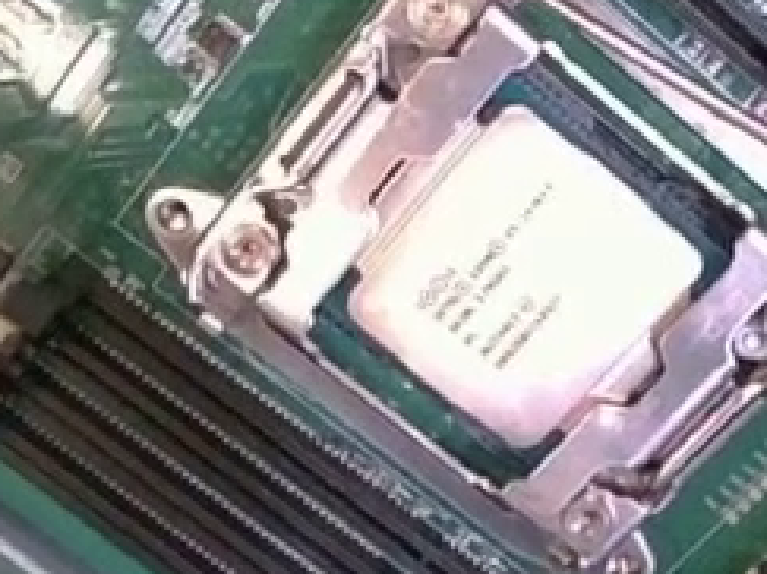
the chip near x=531, y=272 broader than 19mm

yes

